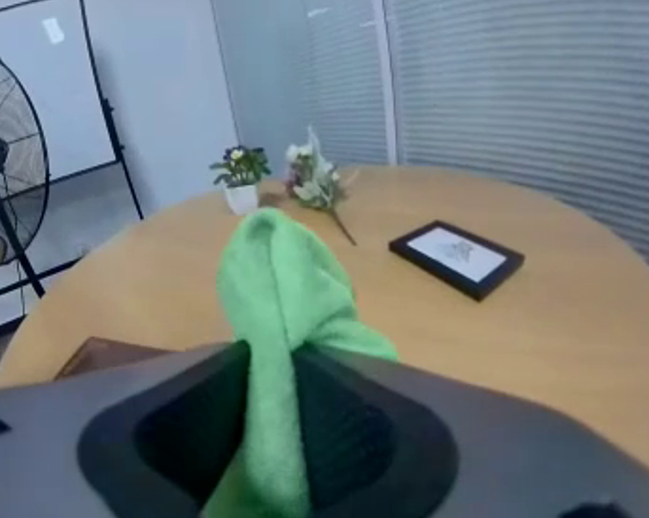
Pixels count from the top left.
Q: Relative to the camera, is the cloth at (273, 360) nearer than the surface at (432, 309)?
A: yes
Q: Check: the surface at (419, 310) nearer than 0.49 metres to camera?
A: yes
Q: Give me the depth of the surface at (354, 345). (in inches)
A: Roughly 4.7 inches from the viewpoint.
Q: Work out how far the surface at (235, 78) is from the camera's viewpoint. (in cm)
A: That's 129.7 centimetres.
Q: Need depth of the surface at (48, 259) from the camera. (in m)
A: 1.191 metres.
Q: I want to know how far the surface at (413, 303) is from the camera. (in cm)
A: It's 33.6 centimetres away.
